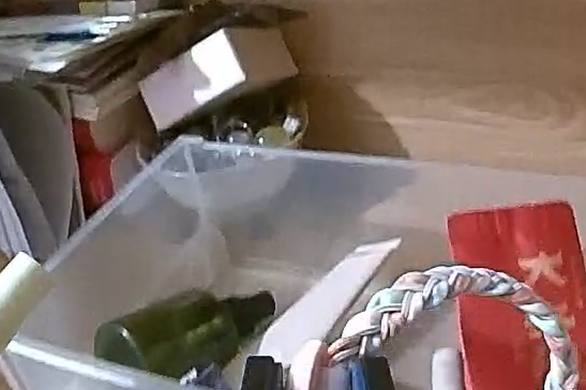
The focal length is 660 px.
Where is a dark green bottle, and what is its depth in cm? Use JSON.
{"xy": [191, 329], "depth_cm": 28.7}
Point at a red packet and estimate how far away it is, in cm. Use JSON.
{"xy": [530, 242], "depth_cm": 25.6}
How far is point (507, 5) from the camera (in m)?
0.354
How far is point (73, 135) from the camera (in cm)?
40.1
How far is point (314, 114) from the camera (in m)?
0.448
